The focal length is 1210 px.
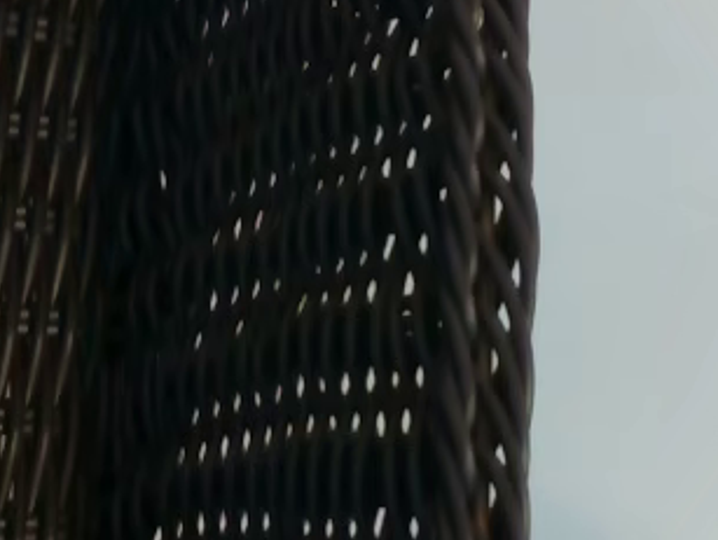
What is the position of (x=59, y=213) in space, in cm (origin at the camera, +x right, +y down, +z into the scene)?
(-5.3, -1.0, 21.6)

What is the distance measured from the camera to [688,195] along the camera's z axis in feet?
0.865

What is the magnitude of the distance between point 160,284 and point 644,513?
0.112 meters

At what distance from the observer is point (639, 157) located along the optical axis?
0.854 ft

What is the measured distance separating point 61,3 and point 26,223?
4.1 cm

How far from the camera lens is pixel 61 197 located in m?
0.217

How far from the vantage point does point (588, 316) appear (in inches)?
9.82

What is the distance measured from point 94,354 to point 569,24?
0.399 feet

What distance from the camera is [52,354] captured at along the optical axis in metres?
0.212

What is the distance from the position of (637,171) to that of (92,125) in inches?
4.51

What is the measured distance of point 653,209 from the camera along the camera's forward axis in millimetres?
259

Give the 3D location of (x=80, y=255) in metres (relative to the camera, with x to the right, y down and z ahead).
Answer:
(-0.049, -0.002, 0.216)

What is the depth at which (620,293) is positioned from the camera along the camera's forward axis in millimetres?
253

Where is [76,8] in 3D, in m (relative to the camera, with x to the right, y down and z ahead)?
(-0.051, -0.048, 0.224)

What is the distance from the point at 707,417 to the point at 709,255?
35 millimetres

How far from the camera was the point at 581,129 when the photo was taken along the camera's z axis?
0.257m

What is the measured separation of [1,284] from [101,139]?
3.2 centimetres

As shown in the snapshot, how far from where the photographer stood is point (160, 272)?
0.209m
